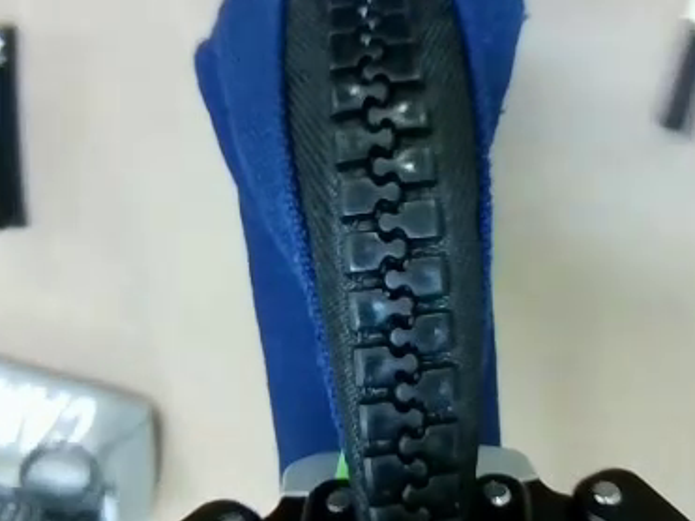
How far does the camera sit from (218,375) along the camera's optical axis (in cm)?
35.3

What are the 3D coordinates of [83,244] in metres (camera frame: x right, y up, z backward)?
(-0.146, 0.008, -0.358)

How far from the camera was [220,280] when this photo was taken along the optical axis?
0.343m

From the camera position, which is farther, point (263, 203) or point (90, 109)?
point (90, 109)

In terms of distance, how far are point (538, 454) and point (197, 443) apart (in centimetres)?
18.2

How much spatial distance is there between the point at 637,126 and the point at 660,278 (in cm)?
7.1

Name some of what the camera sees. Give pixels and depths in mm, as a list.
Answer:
- navy blue pouch [364,158]: 93 mm

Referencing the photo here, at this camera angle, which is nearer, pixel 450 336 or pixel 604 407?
pixel 450 336

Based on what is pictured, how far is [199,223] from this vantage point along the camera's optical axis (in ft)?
1.116

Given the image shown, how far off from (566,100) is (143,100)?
0.686 feet

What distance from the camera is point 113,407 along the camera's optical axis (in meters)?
0.355

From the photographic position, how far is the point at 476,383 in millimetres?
95

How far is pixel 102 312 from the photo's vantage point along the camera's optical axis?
1.190 ft

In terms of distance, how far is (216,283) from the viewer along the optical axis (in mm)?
344

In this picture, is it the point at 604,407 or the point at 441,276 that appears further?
the point at 604,407

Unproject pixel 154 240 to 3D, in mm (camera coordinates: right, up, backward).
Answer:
(-101, 10, -347)

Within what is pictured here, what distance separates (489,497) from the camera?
0.104 meters

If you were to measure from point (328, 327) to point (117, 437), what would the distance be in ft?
0.908
